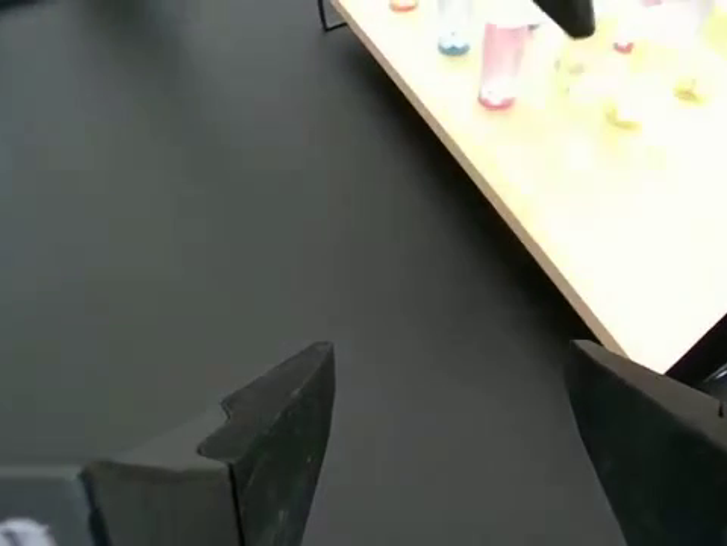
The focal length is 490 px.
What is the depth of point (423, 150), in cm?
35.1
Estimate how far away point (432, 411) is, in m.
0.254
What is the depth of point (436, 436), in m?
0.247
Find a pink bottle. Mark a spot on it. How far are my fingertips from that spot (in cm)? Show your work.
Where the fingertips would meet: pixel (449, 358), depth ≈ 10.9 cm
Pink bottle: pixel (506, 38), depth ≈ 26.9 cm
Ahead = object depth - fingertip depth = 26.9 - 10.9 = 16.0 cm
Right of the fingertips ≈ 4.7 cm
Down from the fingertips ≈ -14.9 cm
Distance = √(ahead² + right² + down²) = √(16.0² + 4.7² + (-14.9)²) = 22.4 cm
